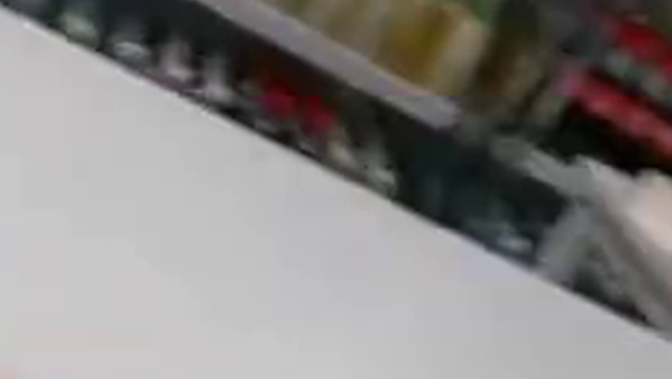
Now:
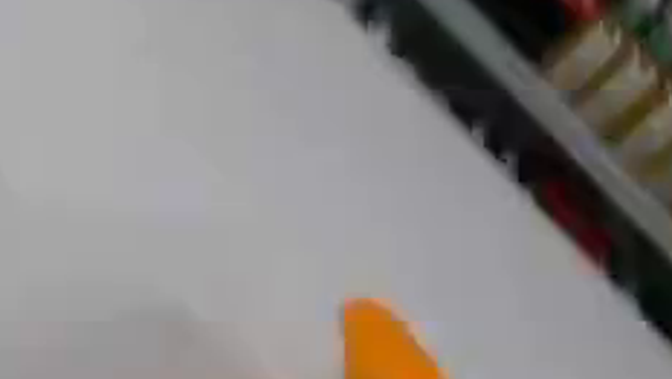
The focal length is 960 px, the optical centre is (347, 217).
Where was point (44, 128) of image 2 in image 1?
out of view
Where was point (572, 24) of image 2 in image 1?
out of view
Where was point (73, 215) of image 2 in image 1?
out of view
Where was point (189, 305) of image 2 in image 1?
out of view
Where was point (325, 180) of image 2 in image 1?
out of view
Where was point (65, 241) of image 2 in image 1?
out of view
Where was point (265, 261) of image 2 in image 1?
out of view
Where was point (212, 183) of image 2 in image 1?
out of view
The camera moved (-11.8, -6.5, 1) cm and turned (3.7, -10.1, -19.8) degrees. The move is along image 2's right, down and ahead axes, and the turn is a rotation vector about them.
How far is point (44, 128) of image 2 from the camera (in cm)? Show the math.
Same point in image 1: out of view, so can't triangulate
Depth ≈ 30.9 cm
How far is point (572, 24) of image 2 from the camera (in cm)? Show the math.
Same point in image 1: out of view, so can't triangulate
Depth ≈ 132.6 cm
